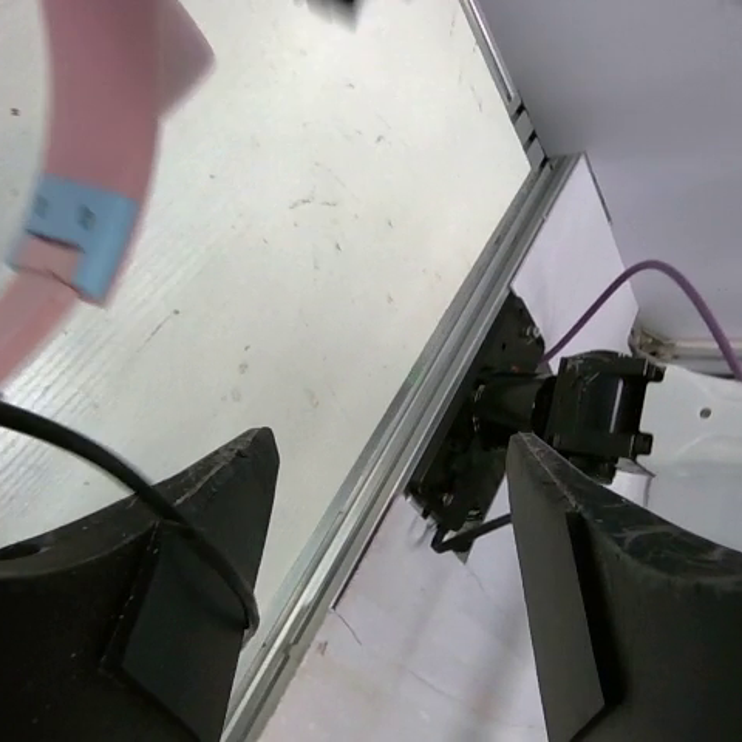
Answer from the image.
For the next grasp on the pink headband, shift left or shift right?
left
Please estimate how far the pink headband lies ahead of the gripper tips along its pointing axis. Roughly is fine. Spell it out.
five centimetres
